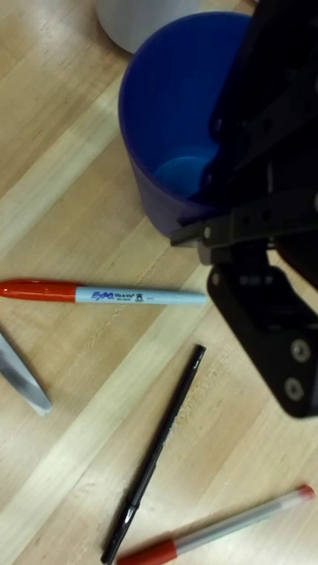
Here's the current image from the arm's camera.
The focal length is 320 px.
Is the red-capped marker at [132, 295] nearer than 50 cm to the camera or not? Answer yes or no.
yes
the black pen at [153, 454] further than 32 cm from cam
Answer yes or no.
no
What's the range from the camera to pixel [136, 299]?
~21.7 cm
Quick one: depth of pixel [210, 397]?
~23.3 cm
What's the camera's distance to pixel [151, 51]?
~14.8 cm
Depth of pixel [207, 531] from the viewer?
~22.4 cm
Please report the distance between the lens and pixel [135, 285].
~22.6 cm
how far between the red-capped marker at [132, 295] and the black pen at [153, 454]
~10.8 cm
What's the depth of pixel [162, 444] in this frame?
~21.9 cm
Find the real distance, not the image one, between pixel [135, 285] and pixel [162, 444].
~10.9 cm
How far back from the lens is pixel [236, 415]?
~23.6 cm
